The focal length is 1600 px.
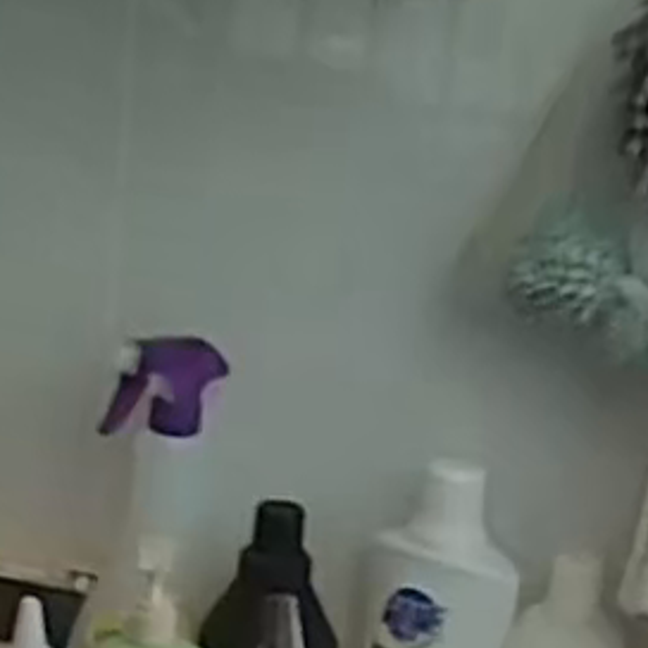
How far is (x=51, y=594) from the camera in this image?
96.8cm

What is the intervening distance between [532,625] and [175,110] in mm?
371

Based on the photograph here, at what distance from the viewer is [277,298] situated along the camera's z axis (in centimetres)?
111.0

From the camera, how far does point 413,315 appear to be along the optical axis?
114.7cm

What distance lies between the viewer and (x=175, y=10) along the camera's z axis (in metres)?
0.866

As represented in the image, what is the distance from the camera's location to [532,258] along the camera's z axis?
86.7 centimetres

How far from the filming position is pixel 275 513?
929mm

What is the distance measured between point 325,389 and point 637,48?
16.31 inches

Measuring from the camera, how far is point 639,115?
0.829 metres

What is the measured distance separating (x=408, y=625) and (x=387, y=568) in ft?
0.115

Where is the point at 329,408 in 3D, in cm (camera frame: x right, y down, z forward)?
(0.4, 6.2, 117.3)

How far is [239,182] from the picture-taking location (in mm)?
1048

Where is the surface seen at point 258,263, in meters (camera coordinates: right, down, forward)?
(-0.045, -0.042, 1.107)

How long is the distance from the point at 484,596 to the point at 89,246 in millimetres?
340

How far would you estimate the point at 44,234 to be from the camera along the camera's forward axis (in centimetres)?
101.8

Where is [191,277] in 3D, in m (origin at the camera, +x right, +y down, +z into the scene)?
(-0.090, -0.032, 1.091)
